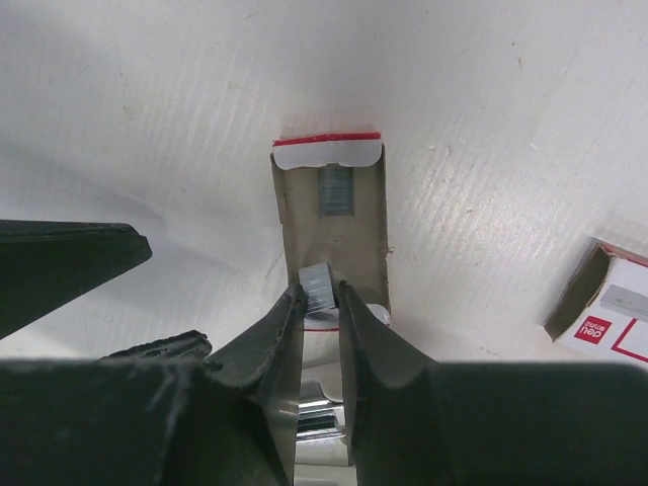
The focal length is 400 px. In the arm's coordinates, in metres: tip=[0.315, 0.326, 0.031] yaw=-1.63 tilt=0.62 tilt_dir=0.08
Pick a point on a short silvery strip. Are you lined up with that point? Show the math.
Short silvery strip: at (318, 288)
Spot straight below the gripper: (321, 292)
Offset right in the picture ≈ -0.002 m
Offset up in the picture ≈ 0.002 m
Picture right, in the arm's axes = (cos(yaw), sin(yaw)) = (cos(-1.63), sin(-1.63)) = (-0.059, -0.998)
Picture up, in the arm's axes = (-sin(yaw), cos(yaw)) = (0.998, -0.059)
Move = offset right * picture right + offset up * picture up = -0.002 * (-0.059, -0.998) + 0.002 * (0.998, -0.059) = (0.002, 0.002) m
New position = tip + move = (0.315, 0.326) + (0.002, 0.002) = (0.317, 0.328) m
Distance to move = sqrt(0.002^2 + 0.002^2) = 0.003 m
Lined up (within 0.02 m)? 0.003 < 0.02, so yes
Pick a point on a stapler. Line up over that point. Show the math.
Stapler: at (322, 420)
Spot straight below the gripper: (321, 292)
Offset right in the picture ≈ 0.000 m
Offset up in the picture ≈ -0.056 m
Picture right, in the arm's axes = (cos(yaw), sin(yaw)) = (cos(-1.63), sin(-1.63)) = (-0.059, -0.998)
Picture up, in the arm's axes = (-sin(yaw), cos(yaw)) = (0.998, -0.059)
Move = offset right * picture right + offset up * picture up = 0.000 * (-0.059, -0.998) + (-0.056) * (0.998, -0.059) = (-0.056, 0.003) m
New position = tip + move = (0.315, 0.326) + (-0.056, 0.003) = (0.259, 0.329) m
Distance to move = sqrt((-0.056)^2 + 0.003^2) = 0.056 m
Lined up before the move (within 0.02 m)? 0.056 >= 0.02, so no
